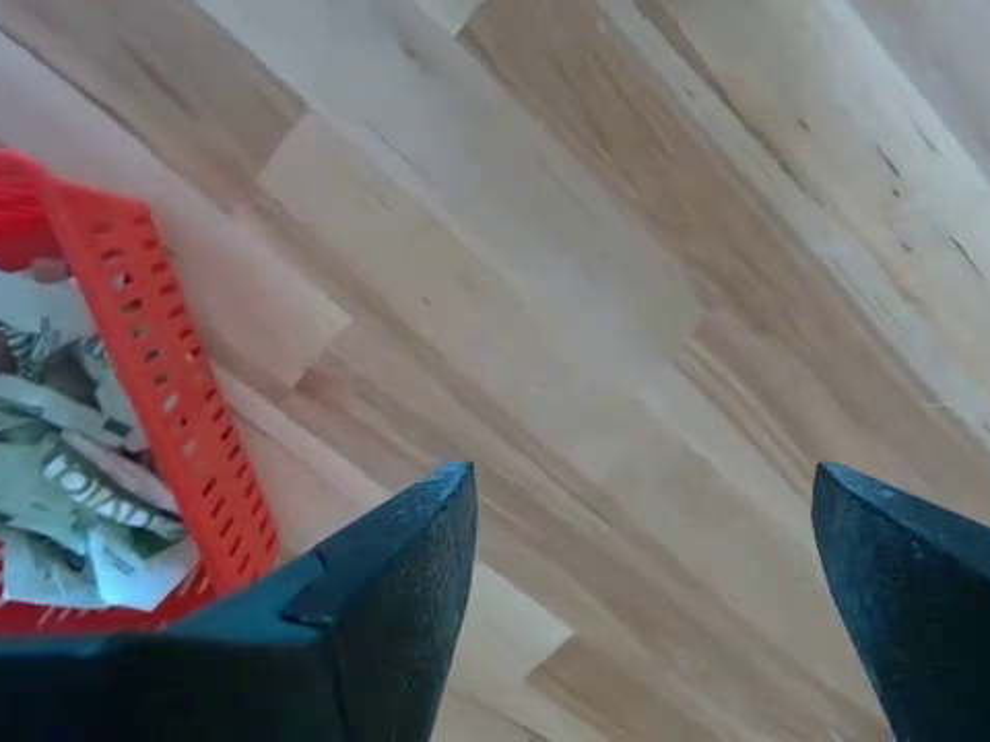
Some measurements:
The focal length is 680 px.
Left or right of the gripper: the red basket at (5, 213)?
Left

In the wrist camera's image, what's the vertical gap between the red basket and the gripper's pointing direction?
Up 3.3 cm

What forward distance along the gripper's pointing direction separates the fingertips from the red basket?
9.0 cm

